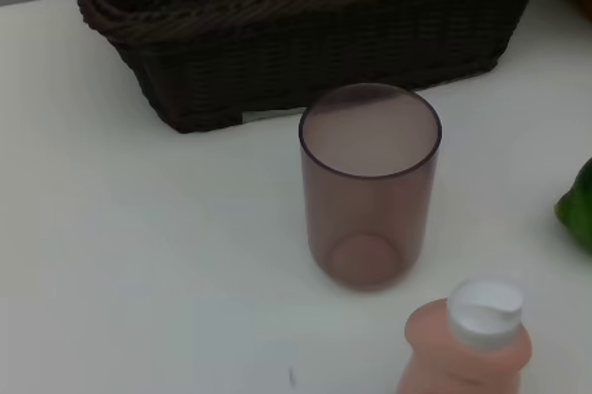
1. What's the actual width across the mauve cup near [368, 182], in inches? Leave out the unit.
2.5
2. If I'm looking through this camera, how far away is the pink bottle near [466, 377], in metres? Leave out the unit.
0.330
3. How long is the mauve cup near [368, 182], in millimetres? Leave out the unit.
114
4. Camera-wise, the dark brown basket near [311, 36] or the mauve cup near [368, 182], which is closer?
mauve cup
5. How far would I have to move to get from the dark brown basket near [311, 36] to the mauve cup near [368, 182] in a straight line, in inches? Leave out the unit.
6.1
